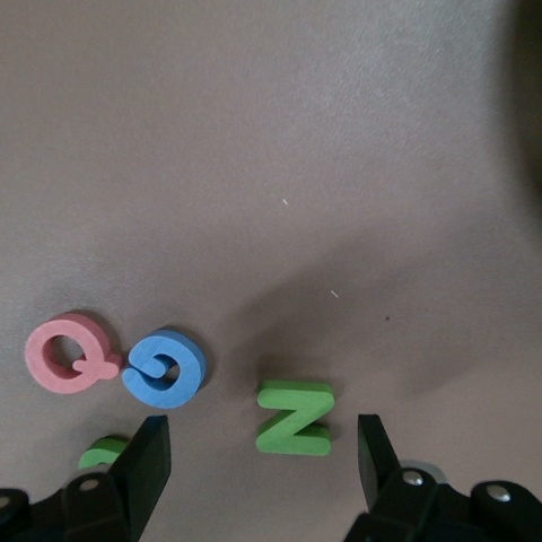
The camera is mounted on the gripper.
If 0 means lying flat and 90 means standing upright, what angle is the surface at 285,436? approx. 3 degrees
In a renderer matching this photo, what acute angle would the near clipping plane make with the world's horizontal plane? approx. 12 degrees
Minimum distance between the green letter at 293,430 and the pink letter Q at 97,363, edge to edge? approx. 6 cm
